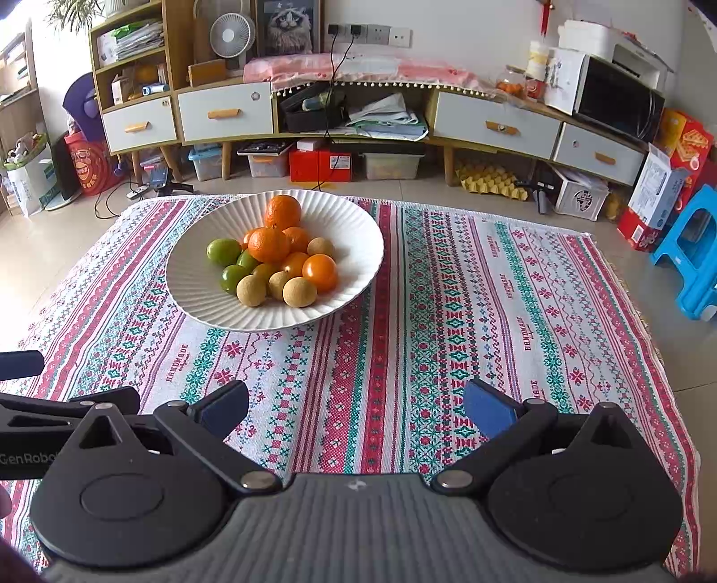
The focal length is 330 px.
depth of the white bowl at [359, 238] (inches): 12.6
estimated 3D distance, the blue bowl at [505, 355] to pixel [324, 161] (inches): not in frame
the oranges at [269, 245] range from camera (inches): 11.2
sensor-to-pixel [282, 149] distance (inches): 42.3
